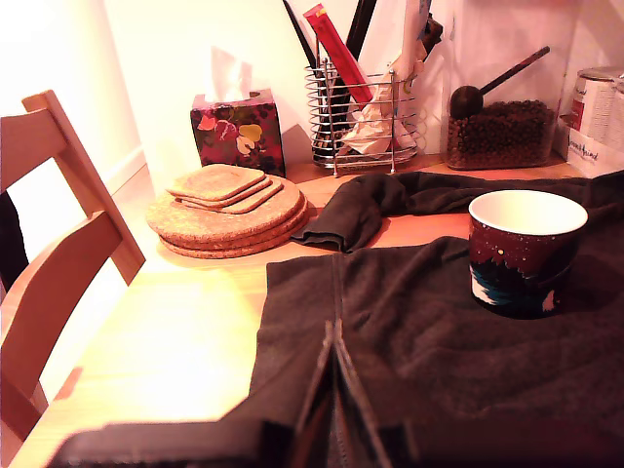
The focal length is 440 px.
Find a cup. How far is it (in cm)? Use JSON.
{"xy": [531, 275], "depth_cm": 32.4}
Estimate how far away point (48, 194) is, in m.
1.84
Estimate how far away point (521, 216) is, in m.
0.38
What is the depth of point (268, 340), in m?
0.34
